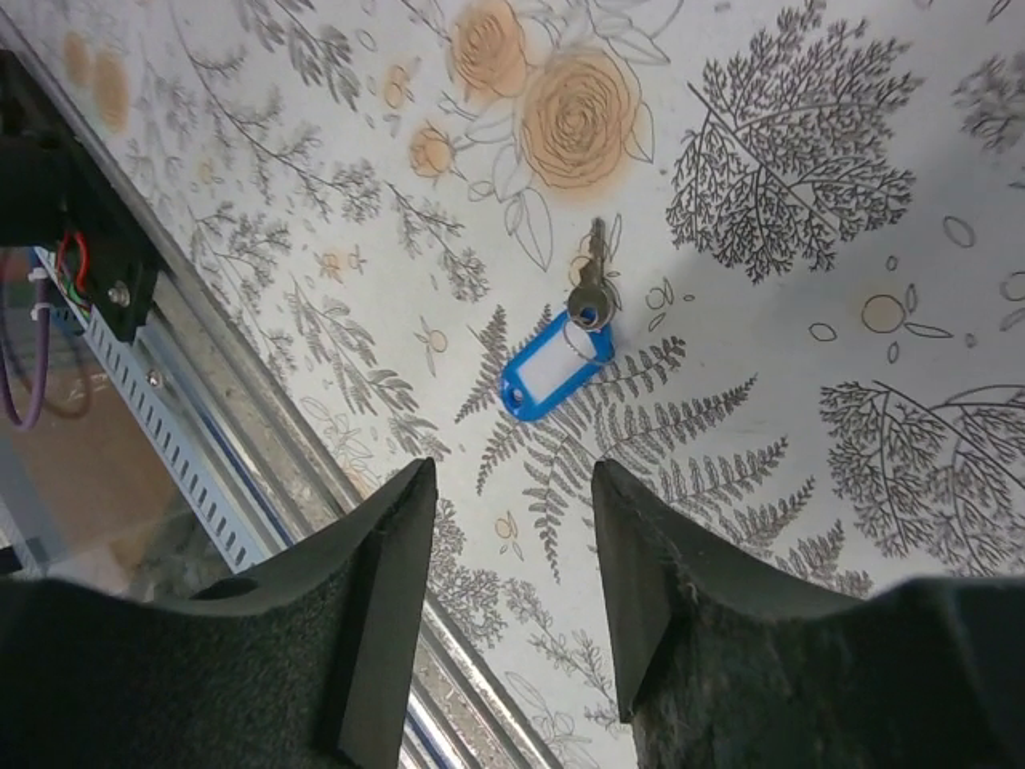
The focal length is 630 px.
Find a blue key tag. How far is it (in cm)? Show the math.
Position in the image: (564, 356)
Opposite edges: (533, 340), (578, 388)
Size in the image = sqrt((578 - 533)^2 + (388 - 340)^2) = 66 px
Actual size ≈ 2.2 cm
Depth = focal length * actual size / size in the image = 630 * 2.2 / 66 = 21.0 cm
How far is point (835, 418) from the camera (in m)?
0.158
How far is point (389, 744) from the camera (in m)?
0.098
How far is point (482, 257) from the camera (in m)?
0.212
